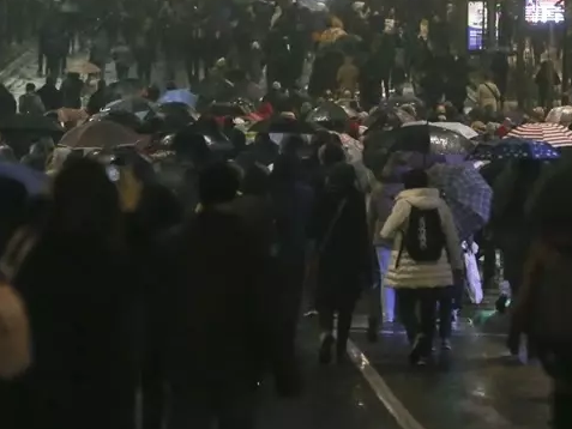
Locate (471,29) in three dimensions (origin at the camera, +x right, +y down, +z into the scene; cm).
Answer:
(587, -586, 7300)

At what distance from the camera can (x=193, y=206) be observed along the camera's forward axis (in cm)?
1745

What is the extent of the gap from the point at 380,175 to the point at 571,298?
14.5 m

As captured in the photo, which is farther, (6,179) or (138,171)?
(138,171)

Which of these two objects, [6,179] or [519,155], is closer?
[6,179]

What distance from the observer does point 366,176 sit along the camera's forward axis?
75.3ft

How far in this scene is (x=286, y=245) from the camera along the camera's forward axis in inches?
747

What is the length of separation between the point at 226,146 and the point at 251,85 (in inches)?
918

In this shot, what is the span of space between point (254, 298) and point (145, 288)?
1333 millimetres

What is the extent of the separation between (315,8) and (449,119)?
1919 centimetres

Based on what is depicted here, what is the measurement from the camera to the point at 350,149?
2615 cm

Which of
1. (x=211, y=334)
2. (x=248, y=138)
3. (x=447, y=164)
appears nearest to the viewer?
(x=211, y=334)

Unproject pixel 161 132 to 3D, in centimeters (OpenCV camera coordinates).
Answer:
(-142, -94, 2641)

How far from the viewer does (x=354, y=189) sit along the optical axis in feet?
63.2

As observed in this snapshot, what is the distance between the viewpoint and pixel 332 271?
19184mm

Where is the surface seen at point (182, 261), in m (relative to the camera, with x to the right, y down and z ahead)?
(-0.43, 0.20, 9.59)

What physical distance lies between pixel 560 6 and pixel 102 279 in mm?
52380

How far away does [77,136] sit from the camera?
24.1 metres

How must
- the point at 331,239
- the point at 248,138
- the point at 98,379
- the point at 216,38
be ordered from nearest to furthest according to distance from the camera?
1. the point at 98,379
2. the point at 331,239
3. the point at 248,138
4. the point at 216,38

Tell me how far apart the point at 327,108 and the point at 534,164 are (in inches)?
644

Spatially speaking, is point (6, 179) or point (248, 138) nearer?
point (6, 179)

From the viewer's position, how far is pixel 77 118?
109ft

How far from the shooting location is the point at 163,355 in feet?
33.5
